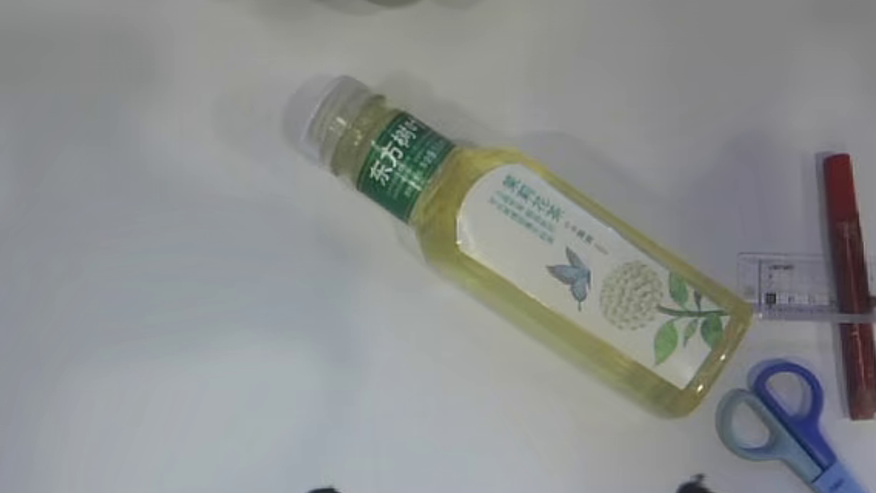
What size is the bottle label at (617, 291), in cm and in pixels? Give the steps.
Actual size ~ 11.9 cm
Edge pixels: (470, 193), (712, 354)
Size in pixels = sqrt((712 - 470)**2 + (354 - 193)**2) = 291 px
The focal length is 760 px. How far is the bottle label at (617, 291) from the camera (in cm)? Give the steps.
Distance from the camera = focal length * actual size / size in pixels = 760 * 11.9 / 291 = 31.1 cm
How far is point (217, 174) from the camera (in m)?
0.36
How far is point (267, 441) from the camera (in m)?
0.36
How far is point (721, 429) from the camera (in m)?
0.37
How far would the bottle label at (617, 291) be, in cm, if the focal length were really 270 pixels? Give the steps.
Distance from the camera = focal length * actual size / size in pixels = 270 * 11.9 / 291 = 11.0 cm
